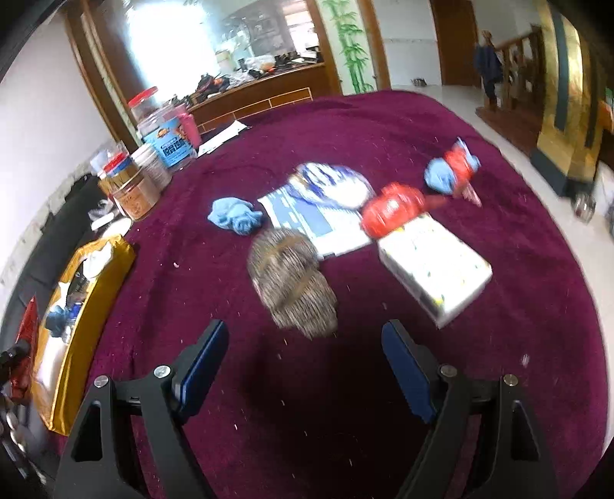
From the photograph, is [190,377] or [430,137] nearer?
[190,377]

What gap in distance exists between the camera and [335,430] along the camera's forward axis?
112mm

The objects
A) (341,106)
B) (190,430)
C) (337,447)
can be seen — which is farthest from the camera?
(341,106)

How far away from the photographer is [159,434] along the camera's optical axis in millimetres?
40

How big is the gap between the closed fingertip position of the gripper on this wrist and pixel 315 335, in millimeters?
27

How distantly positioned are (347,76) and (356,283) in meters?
1.25

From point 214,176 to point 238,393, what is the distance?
0.36 metres

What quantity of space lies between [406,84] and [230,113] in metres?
3.64

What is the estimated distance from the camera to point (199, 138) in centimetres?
53.3

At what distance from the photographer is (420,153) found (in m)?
0.27

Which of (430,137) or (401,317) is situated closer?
(401,317)

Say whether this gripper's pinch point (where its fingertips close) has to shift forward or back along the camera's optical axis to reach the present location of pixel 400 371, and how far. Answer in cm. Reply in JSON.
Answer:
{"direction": "back", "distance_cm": 4.6}

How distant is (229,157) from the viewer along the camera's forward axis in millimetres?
418

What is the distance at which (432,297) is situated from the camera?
128 mm

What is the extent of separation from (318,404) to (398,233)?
0.425 feet

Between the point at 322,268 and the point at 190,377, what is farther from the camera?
the point at 322,268

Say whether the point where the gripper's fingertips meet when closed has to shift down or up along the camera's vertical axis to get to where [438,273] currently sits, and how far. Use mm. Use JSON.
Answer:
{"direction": "up", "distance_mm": 27}

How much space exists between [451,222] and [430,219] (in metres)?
0.04

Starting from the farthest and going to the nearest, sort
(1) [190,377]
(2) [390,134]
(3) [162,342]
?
1. (2) [390,134]
2. (3) [162,342]
3. (1) [190,377]

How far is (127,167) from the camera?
0.31 meters

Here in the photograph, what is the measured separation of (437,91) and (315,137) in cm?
393.9

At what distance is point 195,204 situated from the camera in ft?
1.08

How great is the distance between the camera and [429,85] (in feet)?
9.43

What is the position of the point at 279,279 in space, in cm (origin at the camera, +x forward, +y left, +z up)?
(14.4, 1.6, -1.3)

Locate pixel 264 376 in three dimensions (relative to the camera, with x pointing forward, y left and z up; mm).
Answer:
(145, 28, -81)

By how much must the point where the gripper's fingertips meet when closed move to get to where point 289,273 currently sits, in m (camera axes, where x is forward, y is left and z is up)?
(0.016, 0.011, 0.027)

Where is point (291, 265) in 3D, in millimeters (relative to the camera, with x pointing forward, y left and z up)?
(149, 9, -5)
